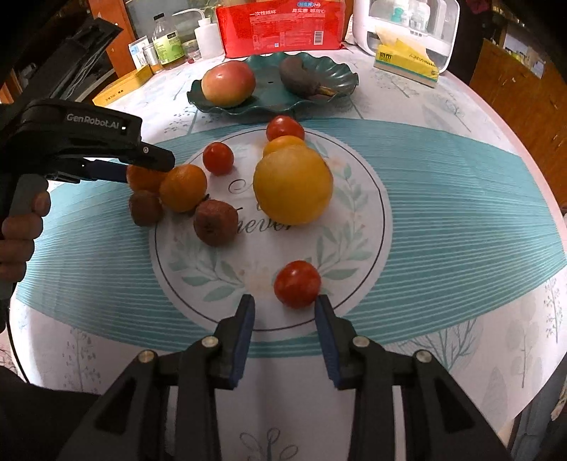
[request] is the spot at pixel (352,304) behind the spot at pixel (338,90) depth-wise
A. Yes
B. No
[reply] B.
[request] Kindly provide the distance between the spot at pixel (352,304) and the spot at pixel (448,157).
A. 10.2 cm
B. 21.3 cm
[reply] B.
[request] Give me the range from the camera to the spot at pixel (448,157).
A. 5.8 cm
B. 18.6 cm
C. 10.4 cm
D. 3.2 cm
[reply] B.
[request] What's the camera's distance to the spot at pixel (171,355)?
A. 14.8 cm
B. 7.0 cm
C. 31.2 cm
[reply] B.
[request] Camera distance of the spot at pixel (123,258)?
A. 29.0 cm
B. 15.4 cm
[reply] B.
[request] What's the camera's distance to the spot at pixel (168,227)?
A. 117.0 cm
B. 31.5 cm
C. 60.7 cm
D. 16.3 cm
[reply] D.
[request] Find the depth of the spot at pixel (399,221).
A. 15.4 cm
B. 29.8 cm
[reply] A.
